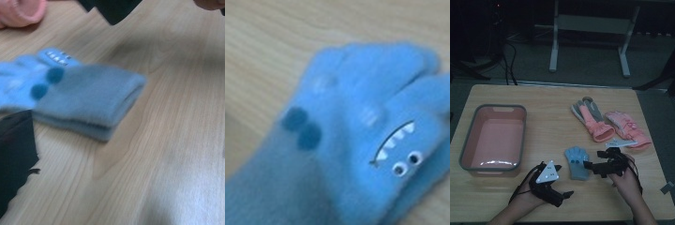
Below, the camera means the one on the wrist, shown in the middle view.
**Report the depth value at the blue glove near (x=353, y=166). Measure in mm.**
159 millimetres

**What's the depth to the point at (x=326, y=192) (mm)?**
155 millimetres

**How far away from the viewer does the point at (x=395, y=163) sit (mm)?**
156 millimetres

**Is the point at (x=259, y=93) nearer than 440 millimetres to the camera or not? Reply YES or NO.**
YES

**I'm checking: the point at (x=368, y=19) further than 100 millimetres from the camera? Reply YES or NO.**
YES

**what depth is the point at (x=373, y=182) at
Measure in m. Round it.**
0.16 metres

